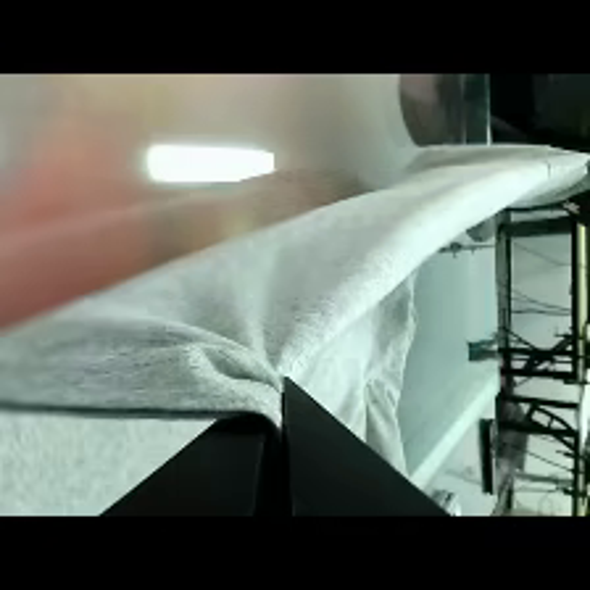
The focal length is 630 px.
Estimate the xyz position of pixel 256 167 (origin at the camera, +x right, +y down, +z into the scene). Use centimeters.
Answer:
(-1.4, -10.5, 48.1)

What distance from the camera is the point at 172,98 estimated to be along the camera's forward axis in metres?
0.401

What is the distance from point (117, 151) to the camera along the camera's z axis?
362 mm

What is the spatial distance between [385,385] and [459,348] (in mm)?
329

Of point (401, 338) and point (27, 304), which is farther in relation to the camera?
point (401, 338)

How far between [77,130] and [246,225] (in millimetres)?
161

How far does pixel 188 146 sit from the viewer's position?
0.414 meters

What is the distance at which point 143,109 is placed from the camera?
0.380 meters

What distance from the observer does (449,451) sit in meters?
0.976

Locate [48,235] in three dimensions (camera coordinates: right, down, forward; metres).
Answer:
(-0.116, -0.036, 0.325)

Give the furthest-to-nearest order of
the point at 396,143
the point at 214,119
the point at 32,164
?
1. the point at 396,143
2. the point at 214,119
3. the point at 32,164

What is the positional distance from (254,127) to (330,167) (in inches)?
4.90

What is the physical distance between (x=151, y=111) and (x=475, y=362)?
83.8 centimetres

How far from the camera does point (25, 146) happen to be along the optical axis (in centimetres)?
31.2

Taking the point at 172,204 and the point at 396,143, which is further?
the point at 396,143

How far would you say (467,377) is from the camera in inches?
41.06

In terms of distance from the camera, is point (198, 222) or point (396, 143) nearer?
point (198, 222)

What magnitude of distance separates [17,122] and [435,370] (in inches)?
27.96

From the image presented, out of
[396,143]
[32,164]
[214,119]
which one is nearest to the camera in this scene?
[32,164]

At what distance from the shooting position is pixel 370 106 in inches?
25.61

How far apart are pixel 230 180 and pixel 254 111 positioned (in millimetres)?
63

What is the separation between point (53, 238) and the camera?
1.076 ft

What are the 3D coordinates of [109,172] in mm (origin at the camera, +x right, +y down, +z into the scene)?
(-94, -75, 358)
